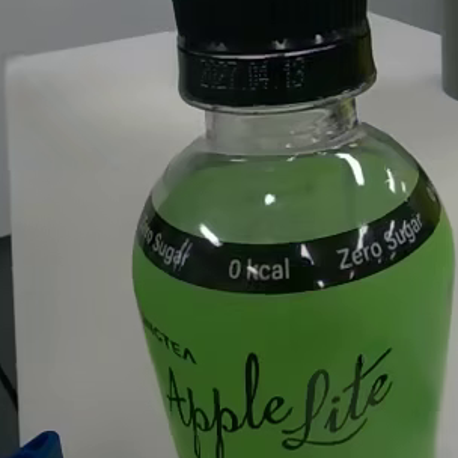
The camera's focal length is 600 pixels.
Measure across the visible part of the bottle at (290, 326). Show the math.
True size: about 5.7 cm
Endpoints: (143, 326), (448, 326)
Apparent size = 448 - 143 = 305 px
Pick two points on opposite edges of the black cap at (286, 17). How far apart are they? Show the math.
True size: about 2.8 cm
Endpoints: (178, 26), (364, 11)
Apparent size = sqrt((364 - 178)^2 + (26 - 11)^2) = 187 px
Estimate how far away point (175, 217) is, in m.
0.098
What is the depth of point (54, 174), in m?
0.535
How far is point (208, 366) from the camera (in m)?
0.099
